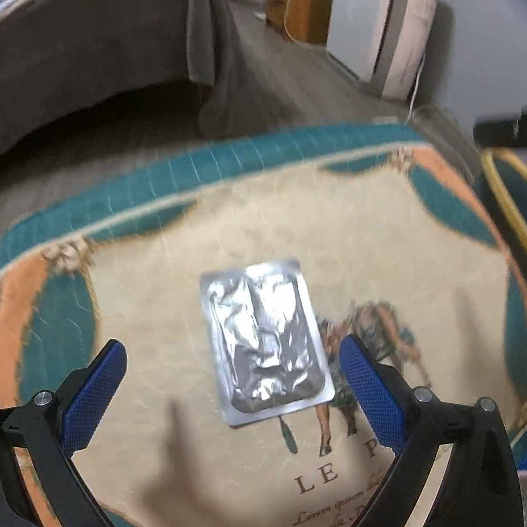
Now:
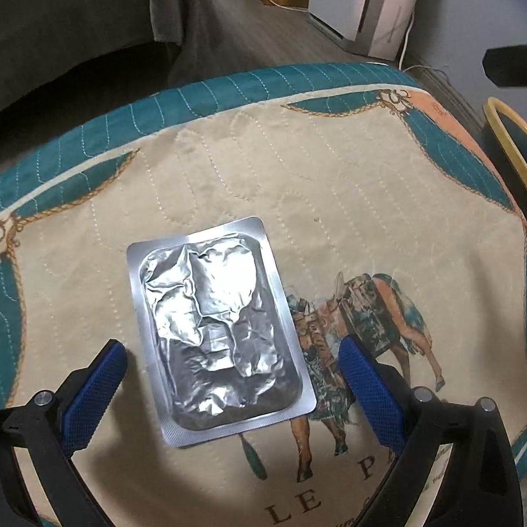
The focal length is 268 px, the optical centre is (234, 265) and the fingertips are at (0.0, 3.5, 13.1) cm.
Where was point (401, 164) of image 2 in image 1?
[404, 216]
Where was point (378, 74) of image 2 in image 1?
[389, 134]
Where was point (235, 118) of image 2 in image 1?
[277, 177]
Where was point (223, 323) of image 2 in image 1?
[273, 333]
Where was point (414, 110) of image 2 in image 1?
[417, 167]
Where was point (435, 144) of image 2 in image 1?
[432, 197]
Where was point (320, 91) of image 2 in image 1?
[342, 154]
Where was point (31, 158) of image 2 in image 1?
[99, 189]
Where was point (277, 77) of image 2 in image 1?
[308, 139]
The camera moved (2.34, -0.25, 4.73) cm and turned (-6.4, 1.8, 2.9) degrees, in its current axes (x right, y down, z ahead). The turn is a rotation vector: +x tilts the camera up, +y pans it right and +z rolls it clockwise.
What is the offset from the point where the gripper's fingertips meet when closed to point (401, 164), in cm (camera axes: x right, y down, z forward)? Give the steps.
Same point in image 1: (404, 216)
Lens distortion: too large to triangulate
Depth: about 14.9 cm
Right of the camera: about 11.6 cm
Down from the camera: about -7.0 cm
Offset = (right, down, depth) - fingertips = (11.6, -7.0, 14.9) - (0.0, 3.5, 13.1) = (11.6, -10.5, 1.8) cm
Would the fingertips close on that exact spot? no
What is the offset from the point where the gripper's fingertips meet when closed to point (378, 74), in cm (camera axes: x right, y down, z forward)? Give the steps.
Same point in image 1: (389, 134)
Lens distortion: too large to triangulate
Depth: about 17.6 cm
Right of the camera: about 13.6 cm
Down from the camera: about -18.1 cm
Offset = (right, down, depth) - fingertips = (13.6, -18.1, 17.6) - (0.0, 3.5, 13.1) = (13.6, -21.6, 4.5) cm
Would the fingertips close on that exact spot? no
